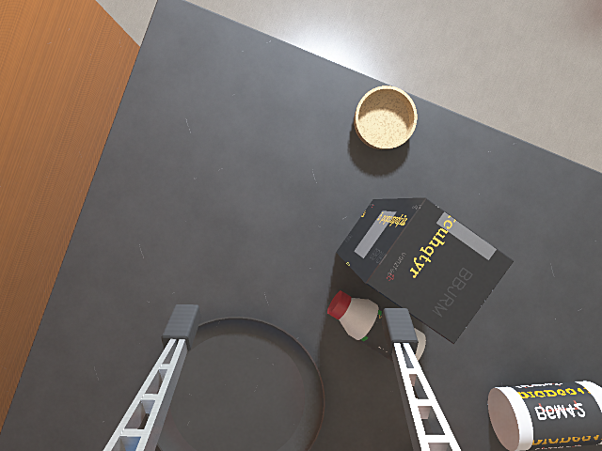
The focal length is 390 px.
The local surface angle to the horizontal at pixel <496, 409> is 90 degrees.
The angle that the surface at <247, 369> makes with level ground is 0 degrees.
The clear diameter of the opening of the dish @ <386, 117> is 6.3 centimeters.
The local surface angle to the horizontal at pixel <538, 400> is 59 degrees.
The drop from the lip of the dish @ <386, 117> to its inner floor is 1.5 centimeters.
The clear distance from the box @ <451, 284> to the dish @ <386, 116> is 5.7 centimeters.
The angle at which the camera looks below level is 86 degrees.
